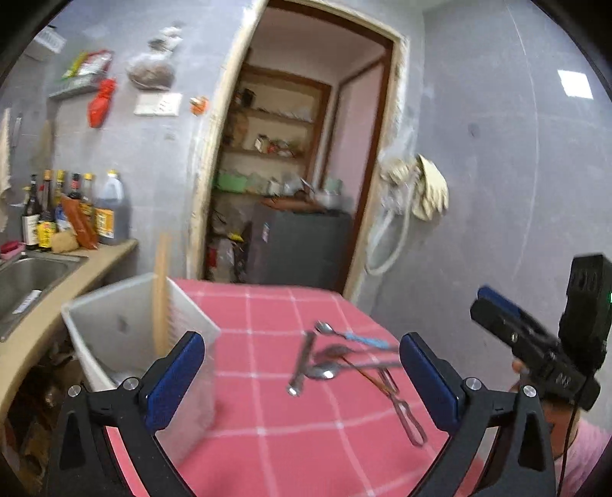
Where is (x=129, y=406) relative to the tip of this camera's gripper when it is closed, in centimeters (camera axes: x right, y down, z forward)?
(-5.4, 1.0, -8.1)

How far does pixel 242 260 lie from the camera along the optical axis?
1868mm

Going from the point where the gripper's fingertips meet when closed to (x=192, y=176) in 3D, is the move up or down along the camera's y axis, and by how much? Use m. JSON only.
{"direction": "up", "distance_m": 0.349}

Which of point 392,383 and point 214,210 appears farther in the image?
point 214,210

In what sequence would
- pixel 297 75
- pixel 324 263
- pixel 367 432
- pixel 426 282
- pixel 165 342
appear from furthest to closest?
1. pixel 297 75
2. pixel 324 263
3. pixel 426 282
4. pixel 367 432
5. pixel 165 342

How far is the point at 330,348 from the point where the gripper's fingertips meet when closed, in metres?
0.290

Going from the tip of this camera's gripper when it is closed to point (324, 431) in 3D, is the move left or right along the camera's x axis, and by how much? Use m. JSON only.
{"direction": "right", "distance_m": 0.028}

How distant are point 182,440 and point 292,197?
154.7cm

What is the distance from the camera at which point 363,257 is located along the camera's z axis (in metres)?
1.046

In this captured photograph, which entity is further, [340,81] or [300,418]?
[340,81]

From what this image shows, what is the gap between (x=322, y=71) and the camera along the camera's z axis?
1663 mm

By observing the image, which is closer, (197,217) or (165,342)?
(165,342)

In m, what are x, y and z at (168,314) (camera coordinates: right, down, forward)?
(-0.134, 0.047, 0.206)

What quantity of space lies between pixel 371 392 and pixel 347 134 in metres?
1.751

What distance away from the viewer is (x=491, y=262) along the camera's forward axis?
554 millimetres

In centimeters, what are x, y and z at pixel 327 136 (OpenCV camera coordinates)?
(22.4, -116.2, 187.1)

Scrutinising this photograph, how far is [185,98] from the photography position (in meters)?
0.590

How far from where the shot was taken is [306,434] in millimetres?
228

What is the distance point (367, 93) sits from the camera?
1.287 m

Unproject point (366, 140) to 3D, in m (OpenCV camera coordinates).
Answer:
(0.411, -0.816, 1.324)

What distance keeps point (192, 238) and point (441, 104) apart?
1162 mm

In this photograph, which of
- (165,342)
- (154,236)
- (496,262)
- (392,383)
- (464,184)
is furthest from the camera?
(154,236)

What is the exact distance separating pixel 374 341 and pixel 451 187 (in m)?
0.665

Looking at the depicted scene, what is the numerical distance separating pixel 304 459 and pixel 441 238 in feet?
2.715

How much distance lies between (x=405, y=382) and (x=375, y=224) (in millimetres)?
755

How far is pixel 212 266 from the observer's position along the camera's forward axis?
1.691 meters

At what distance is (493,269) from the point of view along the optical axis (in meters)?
0.548
